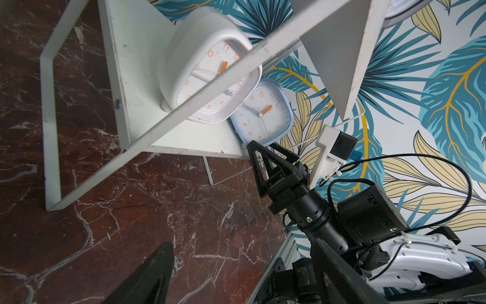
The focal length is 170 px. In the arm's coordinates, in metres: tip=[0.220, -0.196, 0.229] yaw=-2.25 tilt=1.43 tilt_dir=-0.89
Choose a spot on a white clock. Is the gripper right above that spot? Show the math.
White clock: at (208, 43)
Where the gripper would land: (67, 298)
Gap right in the image ≈ -0.075 m, after correcting for the viewing angle (in raw pixels, the point is right of the landing spot)
Gap up in the image ≈ 0.108 m
Image right, in the arm's axes = (cos(yaw), sin(yaw)) = (cos(-2.25), sin(-2.25)) = (-0.628, -0.778)
Image up, in the arm's axes = (-sin(yaw), cos(yaw)) = (0.778, -0.628)
Move = gap right * image right + gap up * image up = -0.075 * (-0.628, -0.778) + 0.108 * (0.778, -0.628) = (0.131, -0.009) m
Target = tip + move = (0.220, -0.196) + (0.131, -0.009) = (0.351, -0.205) m
Length of the move = sqrt(0.131^2 + (-0.009)^2) = 0.131 m
Lined up (within 0.02 m)? 0.131 >= 0.02, so no
